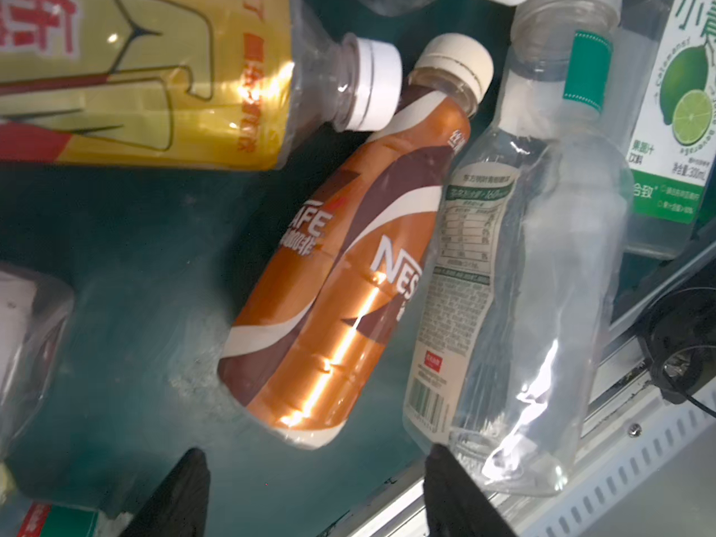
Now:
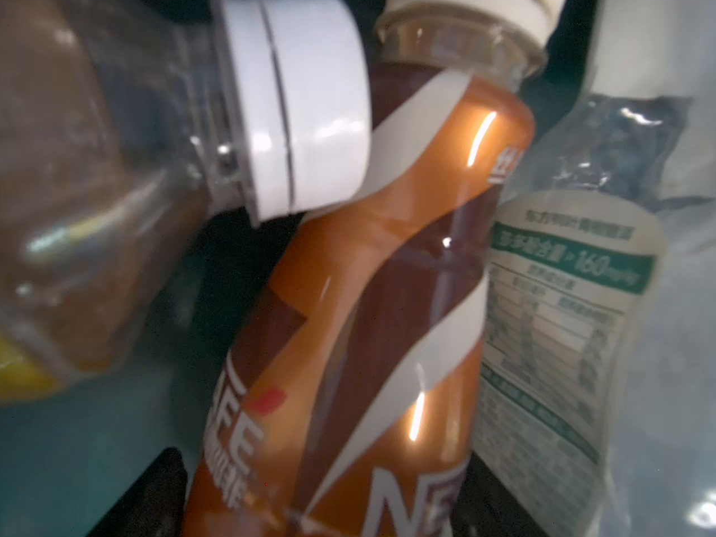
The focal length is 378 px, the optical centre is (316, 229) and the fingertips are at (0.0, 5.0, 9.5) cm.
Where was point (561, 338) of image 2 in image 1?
[475, 224]
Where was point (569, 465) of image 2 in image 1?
[477, 294]
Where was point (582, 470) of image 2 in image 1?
[483, 293]
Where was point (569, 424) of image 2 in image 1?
[478, 274]
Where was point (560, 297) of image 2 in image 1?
[476, 210]
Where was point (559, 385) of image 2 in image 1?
[474, 252]
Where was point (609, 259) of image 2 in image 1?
[499, 190]
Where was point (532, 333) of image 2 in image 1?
[463, 231]
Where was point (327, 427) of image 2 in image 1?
[364, 214]
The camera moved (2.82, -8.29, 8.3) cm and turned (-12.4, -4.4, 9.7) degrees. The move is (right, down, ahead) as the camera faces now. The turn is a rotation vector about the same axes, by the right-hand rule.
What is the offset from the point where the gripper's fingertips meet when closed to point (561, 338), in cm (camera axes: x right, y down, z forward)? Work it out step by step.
Match in image 1: (475, 224)
Lens distortion: small
Corrected for the turn = (475, 224) rotated by (12.4, 4.4, -9.7) degrees = (506, 107)
Parallax in y = 107 - 338 = -231 px
Pixels from centre = 107 - 229 = -122 px
Depth = (focal length · move down - pixels from centre · move ahead) / parallax = (378 · (-8.29) - (-122) · 8.3) / (-231) = (-3133.62 - (-1012.6)) / (-231) = -2121.02 / (-231) = 9.2 cm
Right of the camera ≈ 6.0 cm
Down from the camera ≈ 2.5 cm
From the fingertips = (right, down, depth) - fingertips = (6.0, 2.5, 9.2) - (0.0, 5.0, 9.5) = (6.0, -2.5, -0.3) cm
Would the fingertips close on that exact spot? no
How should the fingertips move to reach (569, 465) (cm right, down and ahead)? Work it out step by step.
Match in image 1: (477, 294)
Lens distortion: small
Corrected for the turn = (477, 294) rotated by (12.4, 4.4, -9.7) degrees = (513, 181)
Parallax in y = 181 - 465 = -284 px
Pixels from centre = 181 - 229 = -48 px
Depth = (focal length · move down - pixels from centre · move ahead) / parallax = (378 · (-8.29) - (-48) · 8.3) / (-284) = (-3133.62 - (-398.4)) / (-284) = -2735.22 / (-284) = 9.6 cm
Right of the camera ≈ 6.5 cm
Down from the camera ≈ 5.6 cm
From the fingertips = (right, down, depth) - fingertips = (6.5, 5.6, 9.6) - (0.0, 5.0, 9.5) = (6.5, 0.6, 0.1) cm
Would the fingertips close on that exact spot? no
